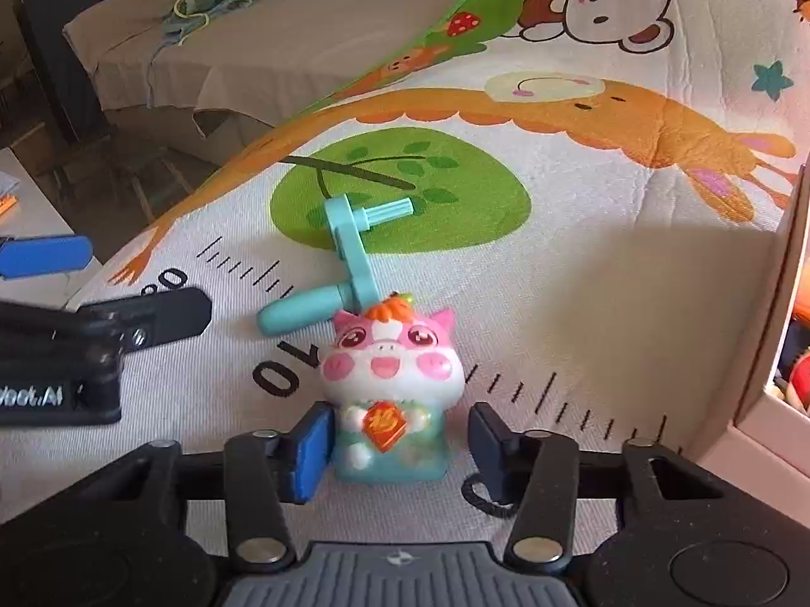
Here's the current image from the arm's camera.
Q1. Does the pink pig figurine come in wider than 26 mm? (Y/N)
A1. Y

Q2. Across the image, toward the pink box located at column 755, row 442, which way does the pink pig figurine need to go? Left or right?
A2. right

